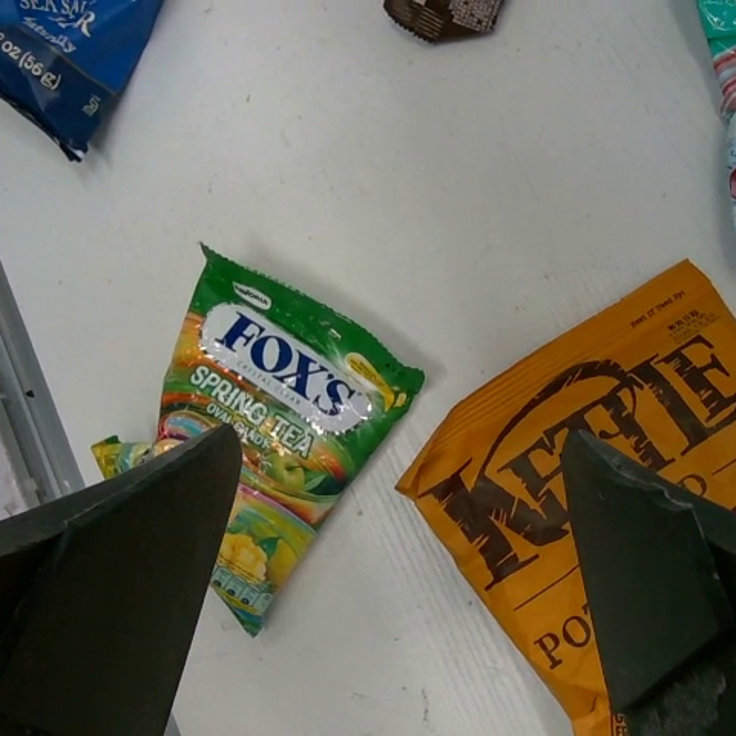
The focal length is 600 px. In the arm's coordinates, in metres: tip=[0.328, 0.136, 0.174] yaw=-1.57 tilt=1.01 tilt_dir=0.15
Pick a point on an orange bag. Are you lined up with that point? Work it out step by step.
Orange bag: pixel (661, 374)
Where the gripper would land if it went straight down: (472, 442)
Offset right in the picture ≈ 0.080 m
Offset up in the picture ≈ 0.029 m
Picture right, in the arm's axes = (cos(yaw), sin(yaw)) = (cos(-1.57), sin(-1.57)) = (0.001, -1.000)
Picture up, in the arm's axes = (-sin(yaw), cos(yaw)) = (1.000, 0.001)
Move = offset right * picture right + offset up * picture up = 0.080 * (0.001, -1.000) + 0.029 * (1.000, 0.001) = (0.029, -0.080) m
New position = tip + move = (0.328, 0.136) + (0.029, -0.080) = (0.357, 0.056) m
Length of the move = sqrt(0.029^2 + (-0.080)^2) = 0.085 m
Lined up (within 0.02 m)? 0.085 >= 0.02, so no
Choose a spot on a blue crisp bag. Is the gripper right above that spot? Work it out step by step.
Blue crisp bag: pixel (59, 57)
Where the gripper would land if it went straight down: (472, 442)
Offset right in the picture ≈ -0.236 m
Offset up in the picture ≈ 0.213 m
Picture right, in the arm's axes = (cos(yaw), sin(yaw)) = (cos(-1.57), sin(-1.57)) = (0.001, -1.000)
Picture up, in the arm's axes = (-sin(yaw), cos(yaw)) = (1.000, 0.001)
Move = offset right * picture right + offset up * picture up = -0.236 * (0.001, -1.000) + 0.213 * (1.000, 0.001) = (0.213, 0.236) m
New position = tip + move = (0.328, 0.136) + (0.213, 0.236) = (0.541, 0.372) m
Length of the move = sqrt(0.213^2 + 0.236^2) = 0.318 m
Lined up (within 0.02 m)? 0.318 >= 0.02, so no
